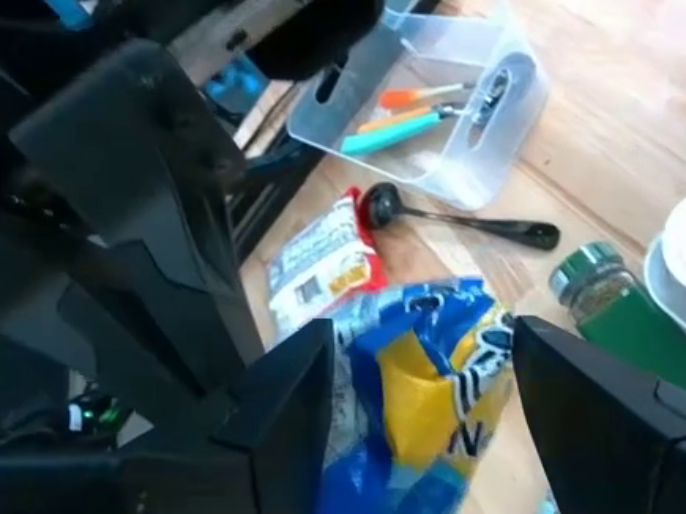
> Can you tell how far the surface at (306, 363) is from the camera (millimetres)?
The range from the camera to the surface at (306, 363) is 84 mm.
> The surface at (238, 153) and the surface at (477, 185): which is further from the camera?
As for the surface at (238, 153) and the surface at (477, 185), the farther away is the surface at (477, 185).
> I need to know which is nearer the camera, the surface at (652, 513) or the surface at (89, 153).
Comparing how far the surface at (652, 513) and the surface at (89, 153) are from the camera, the nearer is the surface at (652, 513).
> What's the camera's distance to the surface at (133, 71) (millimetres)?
The distance from the camera to the surface at (133, 71) is 91 mm.
